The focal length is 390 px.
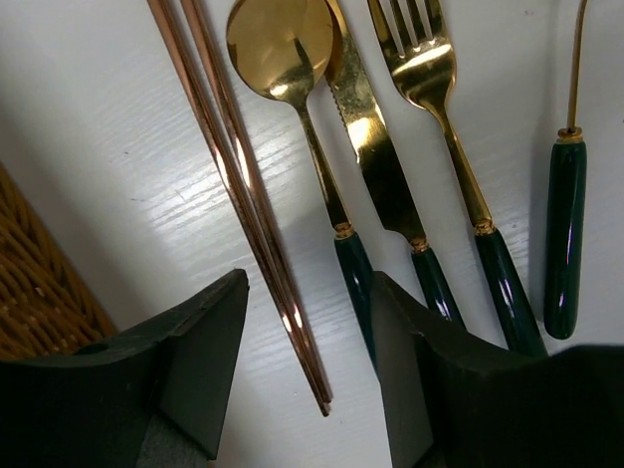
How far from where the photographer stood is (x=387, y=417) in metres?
0.108

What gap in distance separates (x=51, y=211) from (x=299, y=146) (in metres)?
0.124

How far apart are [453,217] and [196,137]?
0.369 ft

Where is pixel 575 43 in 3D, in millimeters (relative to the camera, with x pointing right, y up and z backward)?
(93, 67, -133)

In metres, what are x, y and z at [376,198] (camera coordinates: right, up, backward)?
(0.027, 0.015, -0.160)

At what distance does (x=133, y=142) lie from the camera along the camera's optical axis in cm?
17.0

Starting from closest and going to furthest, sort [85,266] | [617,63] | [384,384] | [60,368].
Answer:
1. [60,368]
2. [384,384]
3. [617,63]
4. [85,266]

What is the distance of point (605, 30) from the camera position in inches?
5.15

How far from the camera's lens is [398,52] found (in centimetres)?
14.1

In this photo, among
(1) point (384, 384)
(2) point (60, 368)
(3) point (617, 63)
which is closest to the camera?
(2) point (60, 368)

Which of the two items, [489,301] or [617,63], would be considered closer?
[617,63]

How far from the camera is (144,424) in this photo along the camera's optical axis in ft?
0.220

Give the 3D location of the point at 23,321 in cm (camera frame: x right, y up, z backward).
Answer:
(-11.7, -3.5, -16.1)

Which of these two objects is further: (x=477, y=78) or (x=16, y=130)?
(x=16, y=130)

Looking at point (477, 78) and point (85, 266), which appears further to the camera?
point (85, 266)

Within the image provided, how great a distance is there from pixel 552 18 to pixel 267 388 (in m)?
0.200

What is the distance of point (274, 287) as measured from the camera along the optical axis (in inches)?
7.10

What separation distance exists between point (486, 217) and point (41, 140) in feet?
0.642

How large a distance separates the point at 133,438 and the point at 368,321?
0.378ft

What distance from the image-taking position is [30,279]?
173 millimetres

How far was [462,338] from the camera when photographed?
3.24 inches

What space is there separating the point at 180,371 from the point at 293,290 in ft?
0.329

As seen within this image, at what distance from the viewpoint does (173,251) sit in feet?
0.604
